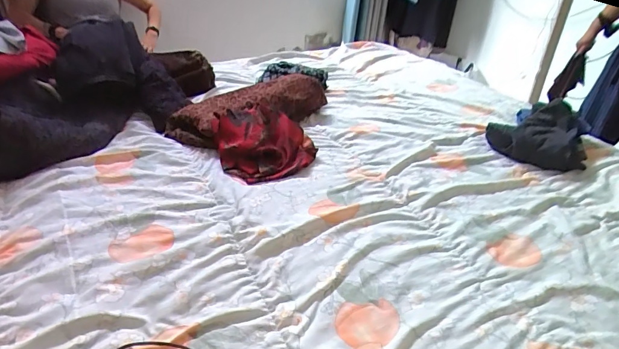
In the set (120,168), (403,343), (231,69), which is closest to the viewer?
(403,343)

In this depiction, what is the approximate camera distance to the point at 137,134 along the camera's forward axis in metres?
1.065

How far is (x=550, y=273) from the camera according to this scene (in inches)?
29.36

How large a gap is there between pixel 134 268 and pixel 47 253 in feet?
0.525

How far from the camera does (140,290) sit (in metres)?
0.656

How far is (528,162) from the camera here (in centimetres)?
107.3

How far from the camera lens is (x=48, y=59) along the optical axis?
1.143 m

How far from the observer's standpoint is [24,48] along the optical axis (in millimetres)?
1053

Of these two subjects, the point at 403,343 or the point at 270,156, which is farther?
the point at 270,156

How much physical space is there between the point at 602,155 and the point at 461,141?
39.1cm

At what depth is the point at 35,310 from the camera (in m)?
0.614

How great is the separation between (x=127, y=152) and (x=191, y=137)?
0.533ft

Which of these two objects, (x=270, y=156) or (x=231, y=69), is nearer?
(x=270, y=156)

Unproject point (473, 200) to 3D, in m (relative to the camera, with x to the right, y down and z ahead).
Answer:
(0.388, 0.062, 0.917)

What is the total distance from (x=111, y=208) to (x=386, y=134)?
0.734m

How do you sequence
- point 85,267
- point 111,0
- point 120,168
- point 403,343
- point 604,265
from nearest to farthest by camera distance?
point 403,343, point 85,267, point 604,265, point 120,168, point 111,0

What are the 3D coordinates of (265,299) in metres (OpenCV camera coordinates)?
(-0.076, 0.215, 0.670)

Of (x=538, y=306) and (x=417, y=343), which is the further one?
(x=538, y=306)

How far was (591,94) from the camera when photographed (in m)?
1.724

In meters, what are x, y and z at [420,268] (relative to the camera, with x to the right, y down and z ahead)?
(0.212, 0.180, 0.742)

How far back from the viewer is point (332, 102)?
4.395 ft

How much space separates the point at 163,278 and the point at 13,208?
381 millimetres

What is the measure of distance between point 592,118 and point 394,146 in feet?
3.897
